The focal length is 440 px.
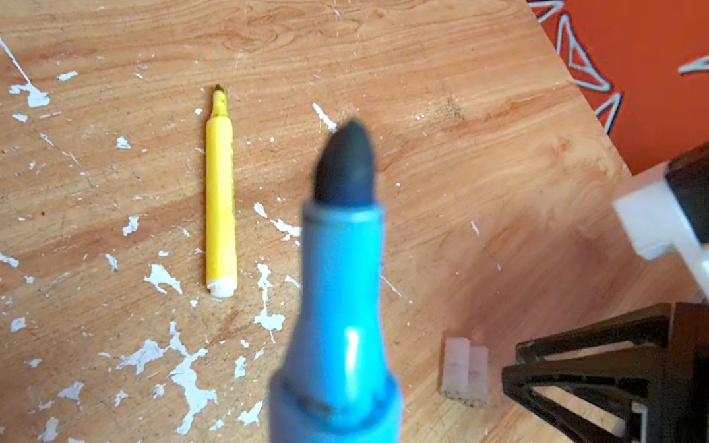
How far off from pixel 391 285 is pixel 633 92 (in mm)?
487

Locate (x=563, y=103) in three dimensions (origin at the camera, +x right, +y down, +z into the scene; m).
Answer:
(0.224, -0.116, 0.525)

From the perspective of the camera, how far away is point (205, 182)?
24.9cm

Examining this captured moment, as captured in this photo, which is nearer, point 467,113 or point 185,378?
point 185,378

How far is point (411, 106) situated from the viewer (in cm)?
37.9

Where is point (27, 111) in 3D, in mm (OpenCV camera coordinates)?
(-162, -50, 212)

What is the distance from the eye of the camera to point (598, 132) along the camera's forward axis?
0.543 m

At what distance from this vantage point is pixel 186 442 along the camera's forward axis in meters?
0.189

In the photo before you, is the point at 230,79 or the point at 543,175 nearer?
the point at 230,79

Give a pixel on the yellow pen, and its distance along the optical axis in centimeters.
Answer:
(221, 203), 23.5 centimeters

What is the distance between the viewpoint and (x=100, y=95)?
0.777 feet

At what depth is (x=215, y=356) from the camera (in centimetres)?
21.2

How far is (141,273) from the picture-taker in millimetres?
210

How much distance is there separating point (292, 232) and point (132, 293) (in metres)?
0.098

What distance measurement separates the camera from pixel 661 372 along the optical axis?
0.646 ft

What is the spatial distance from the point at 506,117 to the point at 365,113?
0.171 m

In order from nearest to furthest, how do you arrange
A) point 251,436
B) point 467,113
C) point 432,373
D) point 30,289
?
point 30,289 < point 251,436 < point 432,373 < point 467,113

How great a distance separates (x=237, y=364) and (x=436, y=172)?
216mm
